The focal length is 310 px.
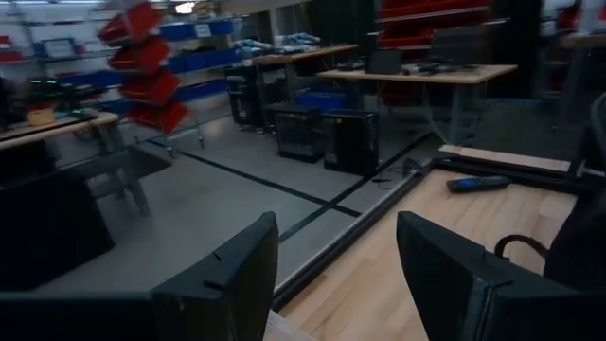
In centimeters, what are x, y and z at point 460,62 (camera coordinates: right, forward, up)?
(143.8, 281.1, 101.8)

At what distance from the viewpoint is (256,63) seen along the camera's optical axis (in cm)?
386.5

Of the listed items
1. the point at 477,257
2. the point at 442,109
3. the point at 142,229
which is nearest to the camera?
the point at 477,257

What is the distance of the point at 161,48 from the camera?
3473 millimetres

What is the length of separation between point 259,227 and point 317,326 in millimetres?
391

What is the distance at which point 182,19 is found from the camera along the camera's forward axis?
4837 mm

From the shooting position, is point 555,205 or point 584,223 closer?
point 584,223

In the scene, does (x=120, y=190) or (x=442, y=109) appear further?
(x=442, y=109)

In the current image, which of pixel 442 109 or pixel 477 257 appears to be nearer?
pixel 477 257

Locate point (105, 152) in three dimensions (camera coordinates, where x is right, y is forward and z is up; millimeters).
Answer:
(-1621, 2472, 165)

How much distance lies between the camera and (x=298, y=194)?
2.570m

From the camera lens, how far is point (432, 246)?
0.257 feet

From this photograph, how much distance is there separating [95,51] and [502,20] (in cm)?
535.2

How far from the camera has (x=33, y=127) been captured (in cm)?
210.7

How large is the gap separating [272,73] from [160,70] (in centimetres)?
131.2

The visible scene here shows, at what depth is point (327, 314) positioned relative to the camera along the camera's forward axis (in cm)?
44.4

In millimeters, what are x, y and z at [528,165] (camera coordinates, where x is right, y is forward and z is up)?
(559, 758, 20)

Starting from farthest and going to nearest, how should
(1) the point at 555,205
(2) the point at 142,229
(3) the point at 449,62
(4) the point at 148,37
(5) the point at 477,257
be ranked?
(4) the point at 148,37 → (3) the point at 449,62 → (2) the point at 142,229 → (1) the point at 555,205 → (5) the point at 477,257

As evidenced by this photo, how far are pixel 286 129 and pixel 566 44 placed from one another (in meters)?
2.318

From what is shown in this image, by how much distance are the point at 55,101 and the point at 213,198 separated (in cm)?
140.8

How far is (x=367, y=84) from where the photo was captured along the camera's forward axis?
3.551 metres

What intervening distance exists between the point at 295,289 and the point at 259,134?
150.84 inches

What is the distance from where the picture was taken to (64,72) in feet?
14.250
